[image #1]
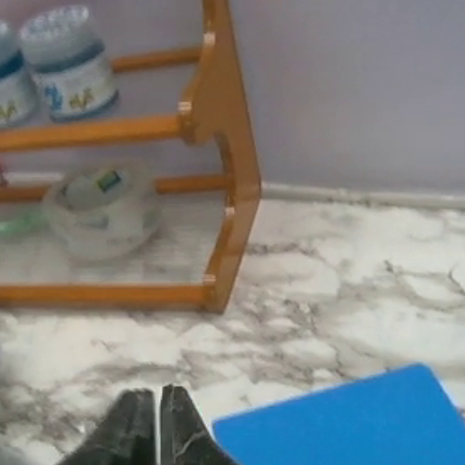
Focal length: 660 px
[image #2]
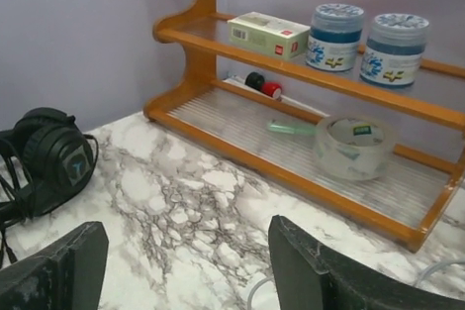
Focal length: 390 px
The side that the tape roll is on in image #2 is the right.
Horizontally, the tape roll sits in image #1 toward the left.
